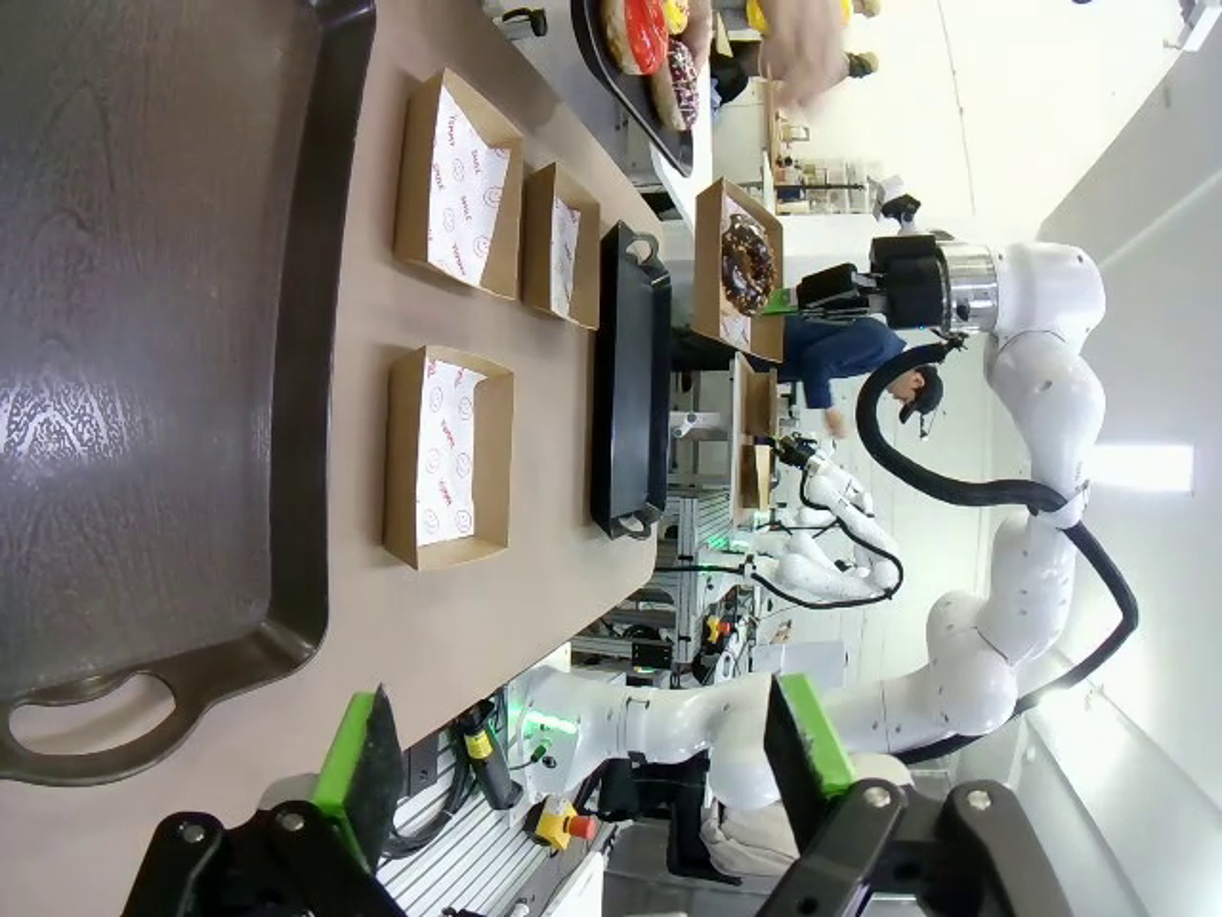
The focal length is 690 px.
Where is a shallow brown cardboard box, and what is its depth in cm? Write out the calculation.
Pixel: (493, 392)
Edges: (445, 565), (453, 349)
Apparent span = sqrt((453 - 445)**2 + (565 - 349)**2) = 216 px
Actual span ~ 15.8 cm
Distance from the camera = focal length * actual span / apparent span = 690 * 15.8 / 216 = 50.5 cm
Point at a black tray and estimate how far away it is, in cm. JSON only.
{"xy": [176, 134], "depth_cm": 24.3}
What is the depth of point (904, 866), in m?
0.091
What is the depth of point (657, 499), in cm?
105.3
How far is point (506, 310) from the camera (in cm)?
58.5
